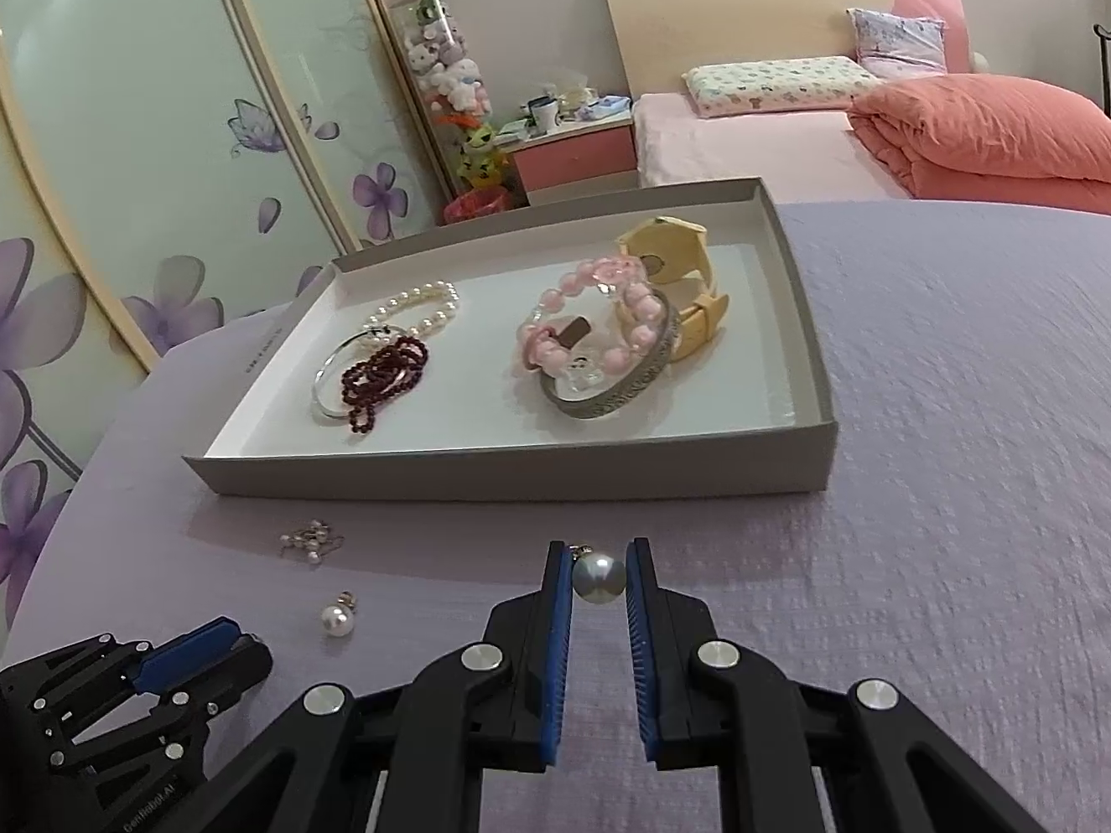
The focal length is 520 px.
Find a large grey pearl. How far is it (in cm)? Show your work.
Position in the image: (598, 576)
Edge pixels: (592, 603), (604, 553)
Span in pixels = sqrt((604 - 592)**2 + (603 - 553)**2) = 51 px
True span ~ 1.3 cm
Depth = focal length * true span / span in pixels = 520 * 1.3 / 51 = 13.3 cm
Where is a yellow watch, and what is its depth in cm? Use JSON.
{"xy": [672, 247], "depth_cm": 25.2}
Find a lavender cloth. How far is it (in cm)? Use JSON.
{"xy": [1035, 539], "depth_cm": 12.8}
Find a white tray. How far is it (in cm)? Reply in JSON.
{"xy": [719, 447], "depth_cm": 15.3}
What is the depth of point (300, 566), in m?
0.20
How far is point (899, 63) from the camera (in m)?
1.30
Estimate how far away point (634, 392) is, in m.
0.20
